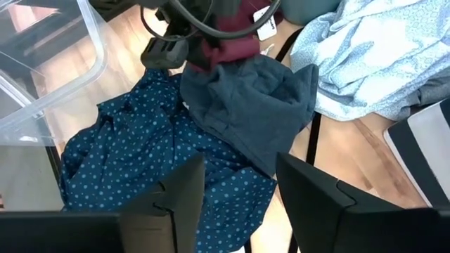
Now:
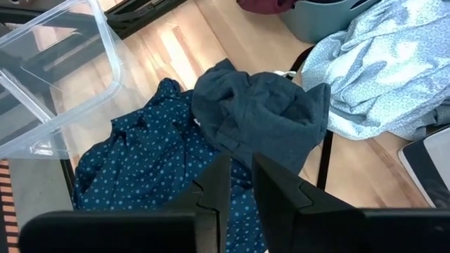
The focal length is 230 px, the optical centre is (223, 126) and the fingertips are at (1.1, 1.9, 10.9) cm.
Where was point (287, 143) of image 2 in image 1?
[275, 123]
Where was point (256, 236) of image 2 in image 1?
[246, 216]
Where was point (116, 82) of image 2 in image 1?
[99, 64]
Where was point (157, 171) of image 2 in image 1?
[146, 155]
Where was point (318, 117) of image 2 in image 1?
[305, 97]
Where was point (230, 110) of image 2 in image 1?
[218, 92]
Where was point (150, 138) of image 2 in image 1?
[138, 122]
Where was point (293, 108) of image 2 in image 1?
[281, 89]
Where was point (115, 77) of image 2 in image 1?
[98, 59]
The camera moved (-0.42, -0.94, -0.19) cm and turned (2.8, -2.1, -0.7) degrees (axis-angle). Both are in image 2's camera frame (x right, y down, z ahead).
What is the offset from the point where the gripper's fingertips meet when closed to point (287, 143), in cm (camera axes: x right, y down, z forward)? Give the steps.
Same point in image 1: (275, 123)
Lens distortion: small
With the camera's turn undone = (275, 123) rotated by (-2.8, 2.1, 0.7) degrees = (284, 135)
Disparity in y = 135 − 143 = -8 px, too small to triangulate
Depth by eye ≈ 29.8 cm
Right of the camera = (x − centre x) × depth / focal length = (287 − 223) × 29.8 / 230 = 8.3 cm
Down from the camera = (y − centre y) × depth / focal length = (143 − 126) × 29.8 / 230 = 2.2 cm
Offset = (right, down, depth) − fingertips = (8.3, 2.2, 29.8) − (1.1, 1.9, 10.9) = (7.2, 0.3, 18.9) cm
Would the fingertips close on that exact spot? no
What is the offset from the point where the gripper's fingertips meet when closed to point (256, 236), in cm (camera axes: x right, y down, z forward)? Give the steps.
Same point in image 1: (246, 216)
Lens distortion: small
With the camera's turn undone = (246, 216) rotated by (-2.8, 2.1, 0.7) degrees = (254, 230)
Disparity in y = 230 − 236 = -6 px, too small to triangulate
Depth by eye ≈ 32.9 cm
Right of the camera ≈ 4.7 cm
Down from the camera ≈ 15.9 cm
Offset = (right, down, depth) − fingertips = (4.7, 15.9, 32.9) − (1.1, 1.9, 10.9) = (3.6, 14.0, 22.0) cm
Would the fingertips close on that exact spot? no
